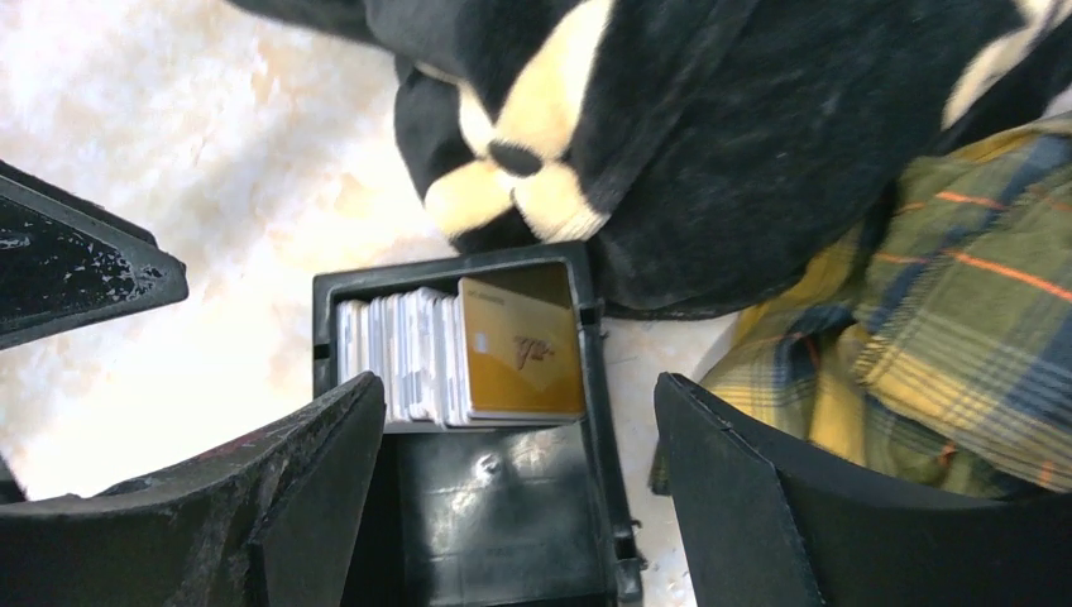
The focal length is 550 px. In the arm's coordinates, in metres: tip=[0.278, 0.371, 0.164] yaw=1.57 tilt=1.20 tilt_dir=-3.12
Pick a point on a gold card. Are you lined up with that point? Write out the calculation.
Gold card: at (522, 347)
Going straight down, the gripper lands at: (539, 427)
Gap right in the picture ≈ -0.007 m
Gap up in the picture ≈ 0.035 m
Picture right, in the arm's axes = (cos(yaw), sin(yaw)) = (cos(1.57), sin(1.57)) = (0.001, 1.000)
Picture up, in the arm's axes = (-sin(yaw), cos(yaw)) = (-1.000, 0.001)
Move = gap right × picture right + gap up × picture up = -0.007 × (0.001, 1.000) + 0.035 × (-1.000, 0.001) = (-0.035, -0.007) m
New position = tip + move = (0.278, 0.371) + (-0.035, -0.007) = (0.243, 0.364) m
Distance to move = √((-0.035)² + (-0.007)²) = 0.036 m
Lined up (within 0.02 m)? 0.036 ≥ 0.02, so no
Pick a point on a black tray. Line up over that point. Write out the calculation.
Black tray: at (445, 271)
Going straight down, the gripper lands at: (539, 427)
Gap right in the picture ≈ -0.038 m
Gap up in the picture ≈ 0.060 m
Picture right, in the arm's axes = (cos(yaw), sin(yaw)) = (cos(1.57), sin(1.57)) = (0.001, 1.000)
Picture up, in the arm's axes = (-sin(yaw), cos(yaw)) = (-1.000, 0.001)
Move = gap right × picture right + gap up × picture up = -0.038 × (0.001, 1.000) + 0.060 × (-1.000, 0.001) = (-0.060, -0.038) m
New position = tip + move = (0.278, 0.371) + (-0.060, -0.038) = (0.218, 0.333) m
Distance to move = √((-0.060)² + (-0.038)²) = 0.071 m
Already lined up (within 0.02 m)? 0.071 ≥ 0.02, so no
